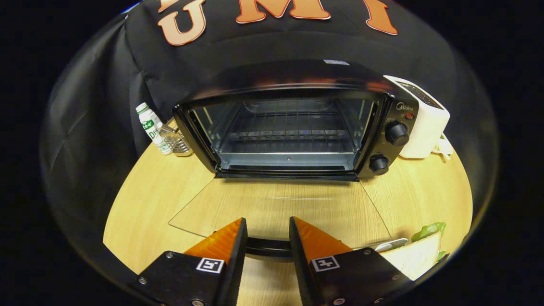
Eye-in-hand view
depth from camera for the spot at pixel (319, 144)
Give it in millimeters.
288
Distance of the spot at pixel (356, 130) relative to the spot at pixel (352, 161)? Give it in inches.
2
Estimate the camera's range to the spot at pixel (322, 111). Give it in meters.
0.34
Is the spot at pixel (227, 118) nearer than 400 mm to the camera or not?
yes
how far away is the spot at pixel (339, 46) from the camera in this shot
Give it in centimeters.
41
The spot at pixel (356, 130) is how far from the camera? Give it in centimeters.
21
